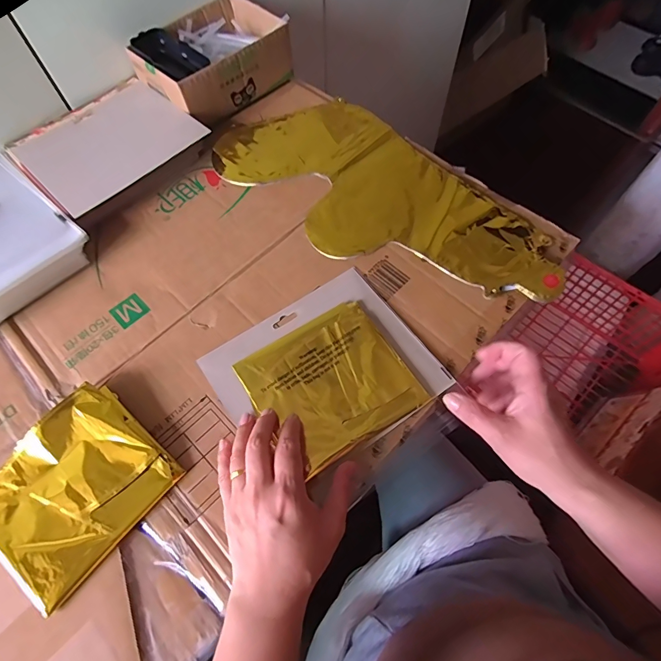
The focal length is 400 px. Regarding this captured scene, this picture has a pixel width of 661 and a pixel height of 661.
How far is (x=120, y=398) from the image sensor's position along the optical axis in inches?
15.17

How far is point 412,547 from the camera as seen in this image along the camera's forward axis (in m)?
0.477

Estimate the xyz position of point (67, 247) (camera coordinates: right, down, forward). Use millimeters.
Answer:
(-290, -90, 440)

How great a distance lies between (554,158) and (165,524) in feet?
6.108

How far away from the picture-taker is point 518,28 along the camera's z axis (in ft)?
4.904

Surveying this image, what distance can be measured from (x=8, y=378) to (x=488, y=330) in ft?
1.637

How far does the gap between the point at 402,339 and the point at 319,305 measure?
0.306 feet

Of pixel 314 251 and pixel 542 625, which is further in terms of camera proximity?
pixel 314 251

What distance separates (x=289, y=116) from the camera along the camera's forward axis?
577 mm

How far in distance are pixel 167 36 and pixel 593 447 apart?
89.5 cm

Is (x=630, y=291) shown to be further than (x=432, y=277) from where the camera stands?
Yes

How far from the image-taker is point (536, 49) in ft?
5.187

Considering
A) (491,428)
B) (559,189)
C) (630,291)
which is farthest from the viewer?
(559,189)

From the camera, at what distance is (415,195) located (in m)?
0.487

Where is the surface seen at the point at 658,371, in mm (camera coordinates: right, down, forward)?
(617, 79, 765)

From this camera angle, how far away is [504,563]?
1.429 ft

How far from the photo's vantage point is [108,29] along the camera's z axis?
567 millimetres

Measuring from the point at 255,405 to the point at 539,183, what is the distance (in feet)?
5.526

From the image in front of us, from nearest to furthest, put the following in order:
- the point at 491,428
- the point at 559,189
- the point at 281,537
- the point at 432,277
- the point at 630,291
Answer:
the point at 281,537
the point at 491,428
the point at 432,277
the point at 630,291
the point at 559,189

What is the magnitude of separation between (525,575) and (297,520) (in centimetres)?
29.1

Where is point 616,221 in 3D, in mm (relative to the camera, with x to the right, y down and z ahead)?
(689, -260, 989)

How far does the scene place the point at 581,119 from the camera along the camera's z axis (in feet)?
5.732

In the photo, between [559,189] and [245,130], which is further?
[559,189]
